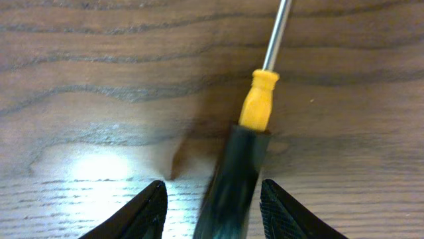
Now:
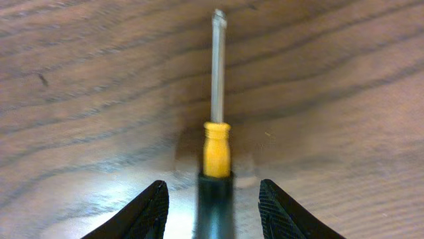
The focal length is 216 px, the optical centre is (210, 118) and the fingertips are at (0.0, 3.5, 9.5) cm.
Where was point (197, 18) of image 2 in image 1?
out of view
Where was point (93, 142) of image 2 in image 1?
[122, 64]
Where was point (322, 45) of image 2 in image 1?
[400, 15]
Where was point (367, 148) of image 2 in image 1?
[412, 141]
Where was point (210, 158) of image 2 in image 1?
[250, 107]
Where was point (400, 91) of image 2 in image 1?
out of view
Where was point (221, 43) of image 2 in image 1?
out of view
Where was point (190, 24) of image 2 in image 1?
out of view
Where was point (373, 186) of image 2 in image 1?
[404, 182]
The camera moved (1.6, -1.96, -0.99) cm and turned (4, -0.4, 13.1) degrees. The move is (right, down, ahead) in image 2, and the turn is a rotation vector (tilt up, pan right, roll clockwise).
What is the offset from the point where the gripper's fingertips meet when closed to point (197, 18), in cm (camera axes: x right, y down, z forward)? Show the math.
Match in image 1: out of view, so can't triangulate
Depth by eye ≈ 10.2 cm
Right of the camera = (x − centre x) × depth ÷ focal length = (197 − 210) × 10.2 ÷ 216 = -0.6 cm
Down from the camera = (y − centre y) × depth ÷ focal length = (18 − 118) × 10.2 ÷ 216 = -4.7 cm
From the fingertips = (right, down, depth) − fingertips = (-0.6, -4.7, 10.2) − (0.0, 3.5, 9.5) = (-0.6, -8.2, 0.7) cm
If I closed now, would that point be between the fingertips? no
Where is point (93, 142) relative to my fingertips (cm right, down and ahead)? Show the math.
Match in image 1: (122, 64)
Lens distortion: small
Corrected for the turn = (122, 64) rotated by (-4, 0.4, -13.1) degrees = (117, 101)
Parallax in y = 101 − 142 = -41 px
Pixels from centre = 101 − 118 = -17 px
Depth = (focal length × move down − pixels from centre × move ahead) ÷ parallax = (216 × (-1.96) − (-17) × (-0.99)) ÷ (-41) = (-423.36 − 16.83) ÷ (-41) = -440.19 ÷ (-41) = 10.7 cm
Right of the camera = (x − centre x) × depth ÷ focal length = (93 − 210) × 10.7 ÷ 216 = -5.8 cm
Down from the camera = (y − centre y) × depth ÷ focal length = (142 − 118) × 10.7 ÷ 216 = 1.2 cm
From the fingertips = (right, down, depth) − fingertips = (-5.8, 1.2, 10.7) − (0.0, 3.5, 9.5) = (-5.8, -2.3, 1.2) cm
If I closed now, would that point be between the fingertips? no
